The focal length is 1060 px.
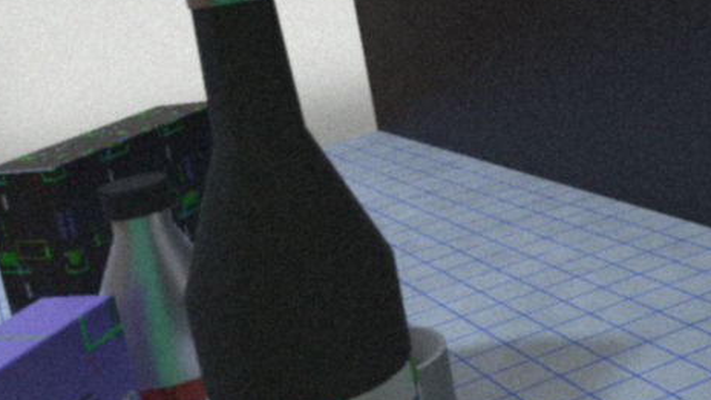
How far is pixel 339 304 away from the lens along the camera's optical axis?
0.349 m

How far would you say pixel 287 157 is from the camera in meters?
0.354

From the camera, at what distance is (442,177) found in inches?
48.51

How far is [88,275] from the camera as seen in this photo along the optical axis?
589 mm

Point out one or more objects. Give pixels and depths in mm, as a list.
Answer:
- bottle [293,291]: 345 mm

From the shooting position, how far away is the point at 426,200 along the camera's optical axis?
1148mm

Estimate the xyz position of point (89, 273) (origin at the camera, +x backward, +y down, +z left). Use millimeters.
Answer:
(-590, 40, 144)

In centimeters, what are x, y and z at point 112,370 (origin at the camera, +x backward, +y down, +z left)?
(-43.1, 6.7, 9.6)

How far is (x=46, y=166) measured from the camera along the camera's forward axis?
578 mm

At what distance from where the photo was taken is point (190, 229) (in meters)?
0.666

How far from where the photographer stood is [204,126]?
26.79 inches
